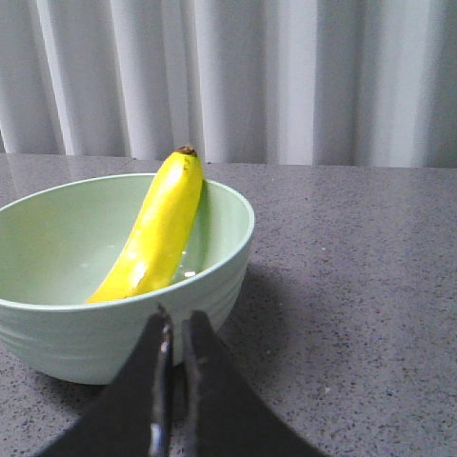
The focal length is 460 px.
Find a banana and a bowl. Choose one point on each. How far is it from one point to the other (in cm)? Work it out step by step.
Banana: at (146, 264), depth ≈ 33.1 cm
Bowl: at (31, 261), depth ≈ 37.2 cm
Gap across the image ≈ 9.3 cm
Depth gap = 37.2 - 33.1 = 4.1 cm
Distance = sqrt(gap across the image^2 + depth gap^2) = sqrt(9.3^2 + 4.1^2) = 10.2 cm
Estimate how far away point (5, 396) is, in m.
0.305
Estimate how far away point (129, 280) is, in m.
0.325
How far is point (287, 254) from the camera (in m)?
0.438
